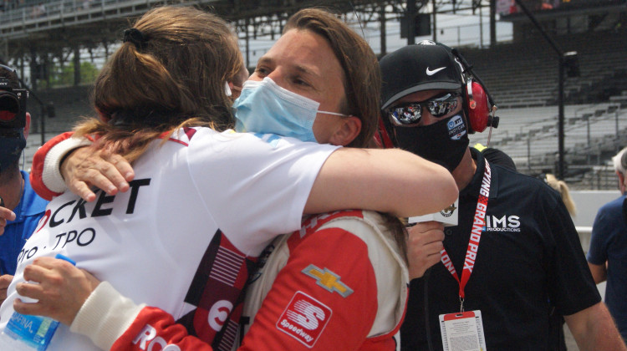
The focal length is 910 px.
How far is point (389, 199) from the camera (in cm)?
118.6
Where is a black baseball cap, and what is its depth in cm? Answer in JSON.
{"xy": [418, 71], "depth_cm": 168.0}
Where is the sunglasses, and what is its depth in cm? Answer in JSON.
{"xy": [416, 109], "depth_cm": 168.3}
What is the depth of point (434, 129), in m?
1.679
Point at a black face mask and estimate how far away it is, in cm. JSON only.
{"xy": [436, 140], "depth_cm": 168.7}
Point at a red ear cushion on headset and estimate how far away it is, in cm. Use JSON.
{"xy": [478, 109], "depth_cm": 171.5}
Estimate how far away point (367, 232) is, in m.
1.176
